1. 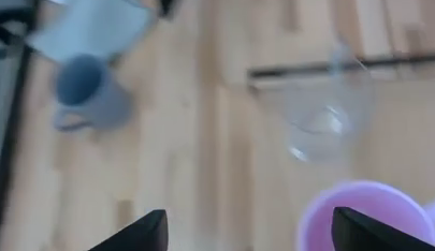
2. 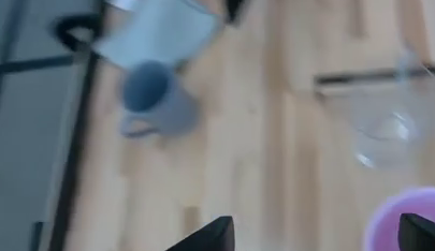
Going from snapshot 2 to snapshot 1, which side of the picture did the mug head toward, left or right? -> Left
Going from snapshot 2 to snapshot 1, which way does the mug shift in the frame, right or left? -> Left
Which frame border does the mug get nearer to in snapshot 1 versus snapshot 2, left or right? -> Left
